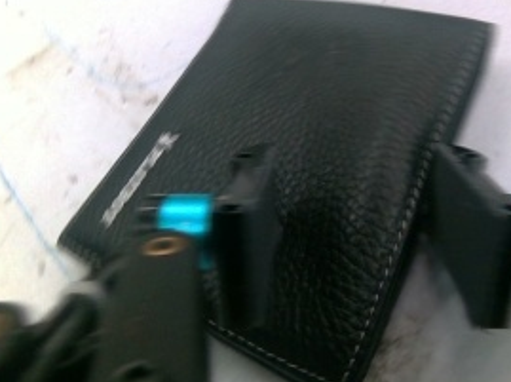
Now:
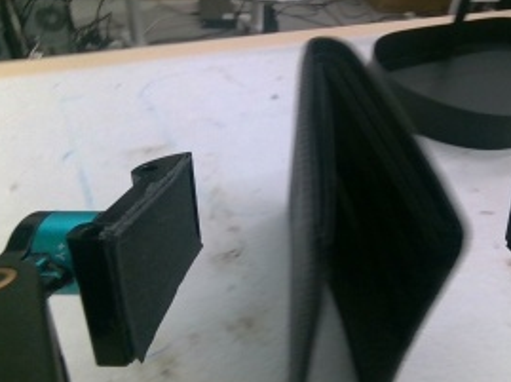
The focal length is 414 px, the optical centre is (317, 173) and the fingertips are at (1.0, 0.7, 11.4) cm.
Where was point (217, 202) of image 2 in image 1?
[125, 80]
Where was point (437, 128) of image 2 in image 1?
out of view
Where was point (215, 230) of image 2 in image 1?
[131, 112]
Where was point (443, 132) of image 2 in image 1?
out of view
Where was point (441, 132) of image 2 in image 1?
out of view
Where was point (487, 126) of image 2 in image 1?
out of view
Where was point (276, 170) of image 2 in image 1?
[185, 8]
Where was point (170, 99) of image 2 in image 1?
out of view
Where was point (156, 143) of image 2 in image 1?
[39, 48]
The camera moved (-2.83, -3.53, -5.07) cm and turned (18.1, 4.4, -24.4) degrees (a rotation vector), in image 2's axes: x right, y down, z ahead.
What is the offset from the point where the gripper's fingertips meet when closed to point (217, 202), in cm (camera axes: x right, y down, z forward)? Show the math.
Match in image 1: (125, 80)
Lens distortion: small
Corrected for the turn = (125, 80) rotated by (-18.1, -4.4, 24.4) degrees = (125, 131)
Disparity in x = 125 − 217 = -92 px
Pixels from centre = 125 − 317 = -192 px
Depth = (focal length × move right − pixels from centre × move ahead) ÷ disparity = (414 × (-2.83) − (-192) × (-5.07)) ÷ (-92) = (-1171.62 − 973.44) ÷ (-92) = -2145.06 ÷ (-92) = 23.3 cm
Right of the camera = (x − centre x) × depth ÷ focal length = (217 − 317) × 23.3 ÷ 414 = -5.6 cm
Down from the camera = (y − centre y) × depth ÷ focal length = (202 − 173) × 23.3 ÷ 414 = 1.6 cm
Offset = (right, down, depth) − fingertips = (-5.6, 1.6, 23.3) − (1.0, 0.7, 11.4) = (-6.6, 0.9, 11.9) cm
Between the fingers? no
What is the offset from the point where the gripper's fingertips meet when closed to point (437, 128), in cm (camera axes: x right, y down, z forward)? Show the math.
Match in image 1: out of view, so can't triangulate
Depth by eye ≈ 29.9 cm
Right of the camera = (x − centre x) × depth ÷ focal length = (437 − 317) × 29.9 ÷ 414 = 8.7 cm
Down from the camera = (y − centre y) × depth ÷ focal length = (128 − 173) × 29.9 ÷ 414 = -3.2 cm
Offset = (right, down, depth) − fingertips = (8.7, -3.2, 29.9) − (1.0, 0.7, 11.4) = (7.7, -3.9, 18.5) cm
Between the fingers? no
